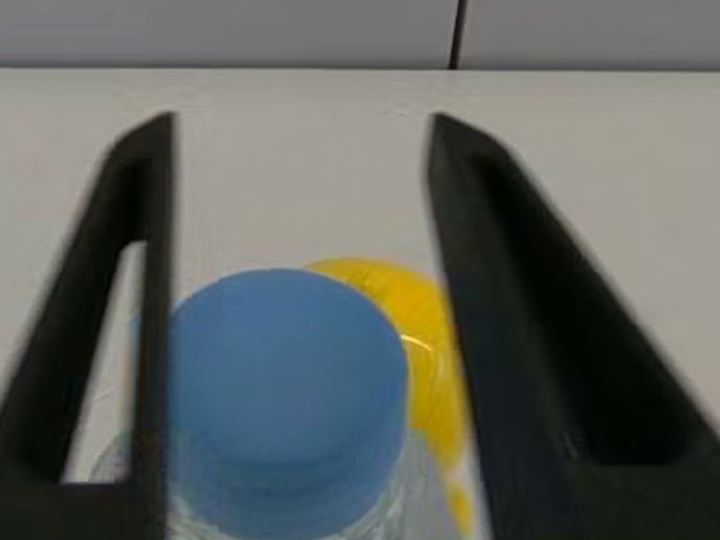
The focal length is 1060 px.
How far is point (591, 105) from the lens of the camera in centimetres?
47.4

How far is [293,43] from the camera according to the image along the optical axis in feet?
1.535

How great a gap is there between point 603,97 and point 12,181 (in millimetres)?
259

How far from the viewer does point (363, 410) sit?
12.9 centimetres

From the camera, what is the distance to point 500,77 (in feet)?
1.584

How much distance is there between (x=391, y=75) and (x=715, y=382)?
7.74 inches

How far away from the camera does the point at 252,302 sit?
140 mm

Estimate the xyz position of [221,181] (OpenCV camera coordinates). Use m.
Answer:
(-0.057, -0.036, 0.423)

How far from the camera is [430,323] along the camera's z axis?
0.787 feet

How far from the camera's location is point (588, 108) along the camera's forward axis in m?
0.472

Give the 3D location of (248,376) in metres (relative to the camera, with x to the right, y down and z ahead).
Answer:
(-0.014, 0.013, 0.132)

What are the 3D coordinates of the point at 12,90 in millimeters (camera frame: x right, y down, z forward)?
(-158, -81, 457)

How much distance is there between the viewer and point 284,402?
129 millimetres

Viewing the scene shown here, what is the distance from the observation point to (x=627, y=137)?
18.11 inches

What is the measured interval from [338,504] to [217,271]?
0.861 feet
